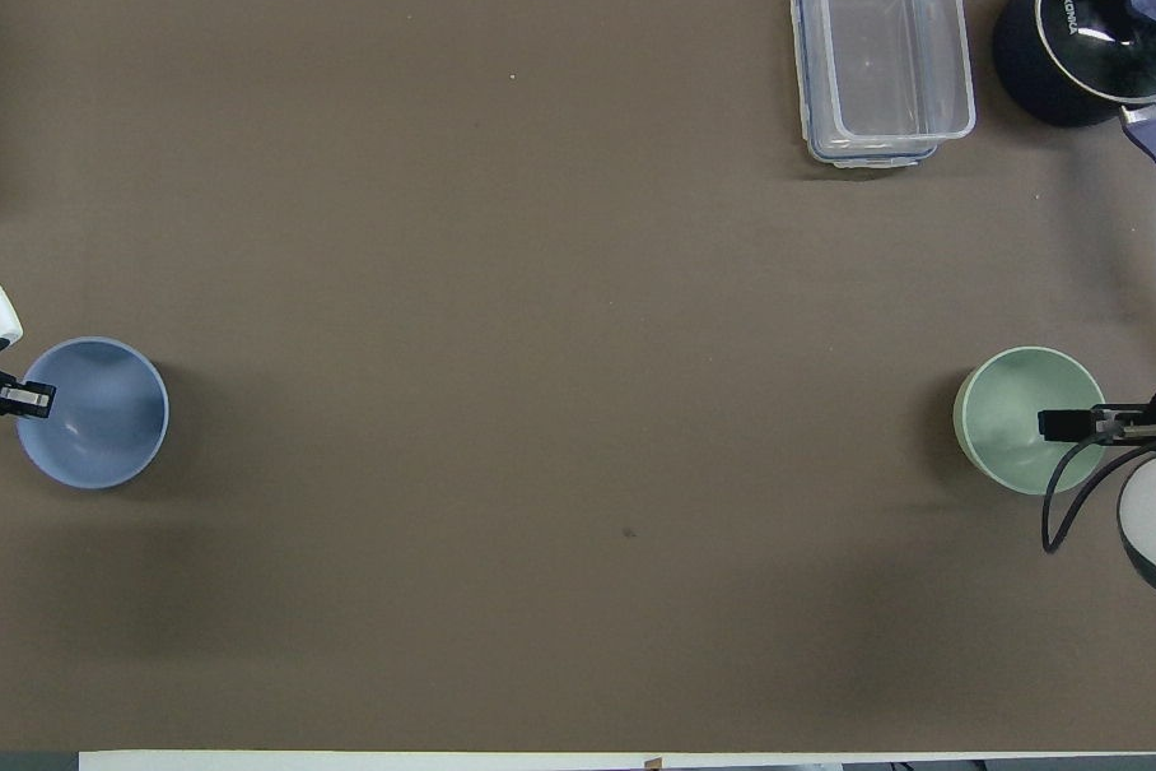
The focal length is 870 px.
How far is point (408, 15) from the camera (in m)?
0.892
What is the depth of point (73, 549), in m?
0.826
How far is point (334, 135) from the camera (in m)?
0.880
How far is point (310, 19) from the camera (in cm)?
89.2
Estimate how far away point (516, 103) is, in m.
0.885
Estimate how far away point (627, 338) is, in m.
0.853
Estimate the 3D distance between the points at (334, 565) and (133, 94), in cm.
50.9
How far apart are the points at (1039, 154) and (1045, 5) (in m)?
0.149
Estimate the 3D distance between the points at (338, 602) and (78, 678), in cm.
24.9
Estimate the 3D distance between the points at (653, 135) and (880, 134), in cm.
22.6
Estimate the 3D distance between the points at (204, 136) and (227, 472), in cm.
33.6
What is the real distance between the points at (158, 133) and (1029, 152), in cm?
87.9
